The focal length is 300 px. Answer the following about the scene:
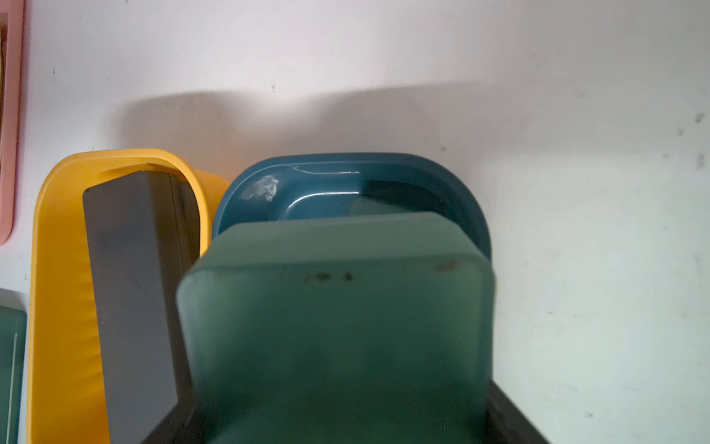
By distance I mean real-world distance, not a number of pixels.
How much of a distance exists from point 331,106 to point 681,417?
11.67 inches

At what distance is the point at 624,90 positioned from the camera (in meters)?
0.195

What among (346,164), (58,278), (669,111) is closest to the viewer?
(346,164)

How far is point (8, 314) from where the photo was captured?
0.955ft

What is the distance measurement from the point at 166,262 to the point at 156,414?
0.315ft

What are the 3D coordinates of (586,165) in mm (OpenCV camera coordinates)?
(152, -35, 200)

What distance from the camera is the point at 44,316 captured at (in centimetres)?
21.4

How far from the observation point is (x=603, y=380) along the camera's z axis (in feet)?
0.666

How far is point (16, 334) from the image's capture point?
29.2 centimetres

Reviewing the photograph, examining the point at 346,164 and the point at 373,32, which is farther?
the point at 373,32

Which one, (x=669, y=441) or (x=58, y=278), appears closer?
(x=669, y=441)

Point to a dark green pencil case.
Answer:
(339,333)

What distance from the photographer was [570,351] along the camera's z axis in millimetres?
206

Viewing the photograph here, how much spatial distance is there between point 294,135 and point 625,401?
284mm

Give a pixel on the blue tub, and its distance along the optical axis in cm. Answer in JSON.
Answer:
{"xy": [332, 163], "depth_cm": 17.1}

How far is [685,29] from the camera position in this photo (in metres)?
0.187

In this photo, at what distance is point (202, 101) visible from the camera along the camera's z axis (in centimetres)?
25.8

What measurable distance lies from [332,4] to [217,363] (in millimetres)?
256

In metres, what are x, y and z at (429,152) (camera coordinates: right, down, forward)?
(0.054, -0.049, 0.220)
